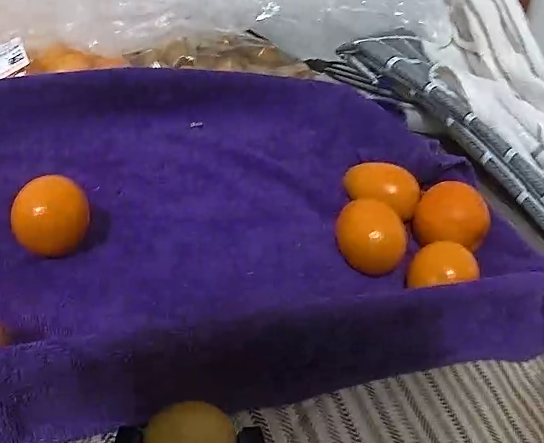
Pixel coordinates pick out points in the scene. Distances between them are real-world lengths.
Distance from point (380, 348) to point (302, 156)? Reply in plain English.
They're about 15.2 cm apart.
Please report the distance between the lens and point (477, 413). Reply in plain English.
Its depth is about 15.9 cm.
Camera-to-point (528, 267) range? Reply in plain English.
The camera is 19.5 cm from point (528, 267).
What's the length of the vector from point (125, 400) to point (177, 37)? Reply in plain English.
They're about 29.9 cm apart.
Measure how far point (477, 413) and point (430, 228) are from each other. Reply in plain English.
It's about 9.1 cm.
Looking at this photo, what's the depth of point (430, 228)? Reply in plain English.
The camera is 21.3 cm from point (430, 228).
